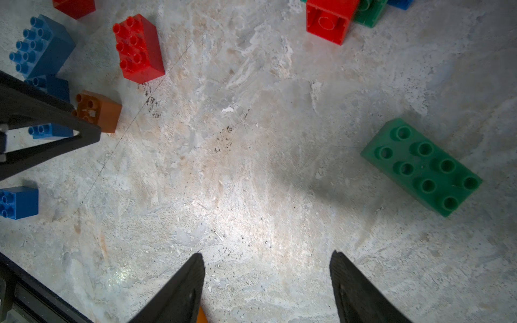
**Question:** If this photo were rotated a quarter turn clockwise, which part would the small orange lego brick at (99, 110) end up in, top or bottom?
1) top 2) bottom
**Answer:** 1

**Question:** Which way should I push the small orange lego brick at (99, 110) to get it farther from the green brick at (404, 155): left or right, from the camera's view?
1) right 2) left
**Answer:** 2

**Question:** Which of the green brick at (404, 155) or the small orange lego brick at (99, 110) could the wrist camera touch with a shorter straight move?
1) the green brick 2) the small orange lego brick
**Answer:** 1

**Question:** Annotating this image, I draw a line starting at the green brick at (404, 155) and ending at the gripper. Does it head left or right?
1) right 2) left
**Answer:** 2

